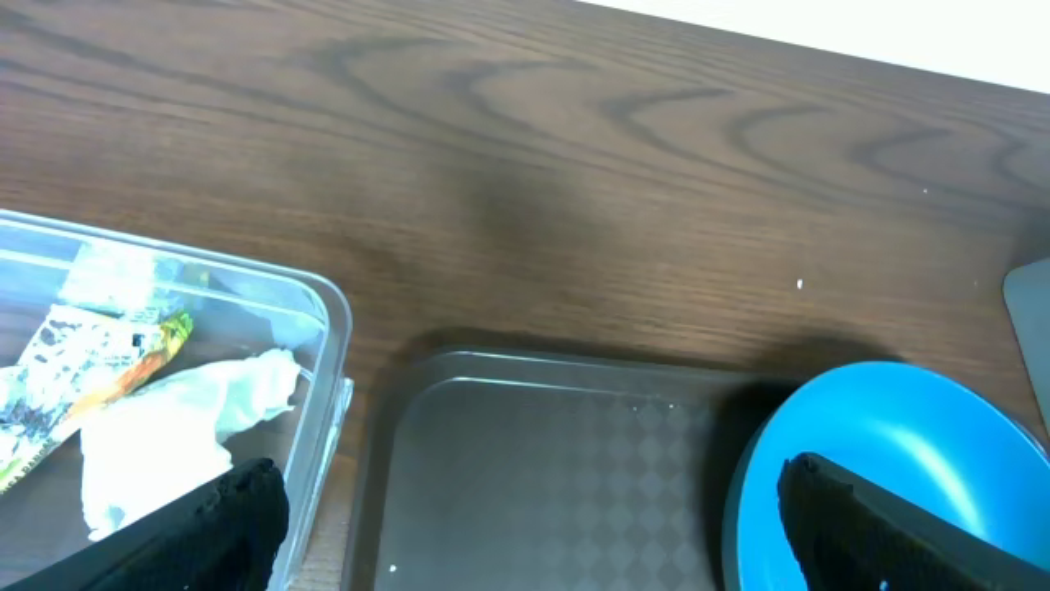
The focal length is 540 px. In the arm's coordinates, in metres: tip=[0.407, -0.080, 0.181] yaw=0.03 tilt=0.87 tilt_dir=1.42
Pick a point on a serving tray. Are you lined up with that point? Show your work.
Serving tray: pixel (543, 444)
Going straight down, the gripper lands at: (445, 504)
Gap right in the picture ≈ 0.050 m
Gap up in the picture ≈ 0.031 m
Picture right, in the arm's axes = (cos(yaw), sin(yaw)) = (cos(0.03), sin(0.03)) = (1.000, 0.030)
Picture up, in the arm's axes = (-sin(yaw), cos(yaw)) = (-0.030, 1.000)
Move = gap right × picture right + gap up × picture up = 0.050 × (1.000, 0.030) + 0.031 × (-0.030, 1.000) = (0.049, 0.033) m
Target = tip + move = (0.407, -0.080) + (0.049, 0.033) = (0.456, -0.047) m
Distance to move = √(0.049² + 0.033²) = 0.059 m
Lined up (within 0.02 m)? 0.059 ≥ 0.02, so no
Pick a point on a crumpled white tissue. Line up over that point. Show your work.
Crumpled white tissue: pixel (181, 427)
Going straight down, the gripper lands at: (445, 504)
Gap right in the picture ≈ -0.118 m
Gap up in the picture ≈ 0.029 m
Picture right, in the arm's axes = (cos(yaw), sin(yaw)) = (cos(0.03), sin(0.03)) = (1.000, 0.030)
Picture up, in the arm's axes = (-sin(yaw), cos(yaw)) = (-0.030, 1.000)
Move = gap right × picture right + gap up × picture up = -0.118 × (1.000, 0.030) + 0.029 × (-0.030, 1.000) = (-0.119, 0.025) m
Target = tip + move = (0.407, -0.080) + (-0.119, 0.025) = (0.288, -0.055) m
Distance to move = √((-0.119)² + 0.025²) = 0.122 m
Lined up before moving (within 0.02 m)? 0.122 ≥ 0.02, so no
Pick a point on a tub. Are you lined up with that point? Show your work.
Tub: pixel (328, 314)
Going straight down, the gripper lands at: (445, 504)
Gap right in the picture ≈ -0.052 m
Gap up in the picture ≈ 0.061 m
Picture right, in the arm's axes = (cos(yaw), sin(yaw)) = (cos(0.03), sin(0.03)) = (1.000, 0.030)
Picture up, in the arm's axes = (-sin(yaw), cos(yaw)) = (-0.030, 1.000)
Move = gap right × picture right + gap up × picture up = -0.052 × (1.000, 0.030) + 0.061 × (-0.030, 1.000) = (-0.054, 0.059) m
Target = tip + move = (0.407, -0.080) + (-0.054, 0.059) = (0.353, -0.021) m
Distance to move = √((-0.054)² + 0.059²) = 0.080 m
Lined up (within 0.02 m)? 0.080 ≥ 0.02, so no
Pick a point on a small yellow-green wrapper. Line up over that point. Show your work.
Small yellow-green wrapper: pixel (97, 352)
Going straight down, the gripper lands at: (445, 504)
Gap right in the picture ≈ -0.150 m
Gap up in the picture ≈ 0.056 m
Picture right, in the arm's axes = (cos(yaw), sin(yaw)) = (cos(0.03), sin(0.03)) = (1.000, 0.030)
Picture up, in the arm's axes = (-sin(yaw), cos(yaw)) = (-0.030, 1.000)
Move = gap right × picture right + gap up × picture up = -0.150 × (1.000, 0.030) + 0.056 × (-0.030, 1.000) = (-0.152, 0.052) m
Target = tip + move = (0.407, -0.080) + (-0.152, 0.052) = (0.255, -0.028) m
Distance to move = √((-0.152)² + 0.052²) = 0.161 m
Lined up before moving (within 0.02 m)? 0.161 ≥ 0.02, so no
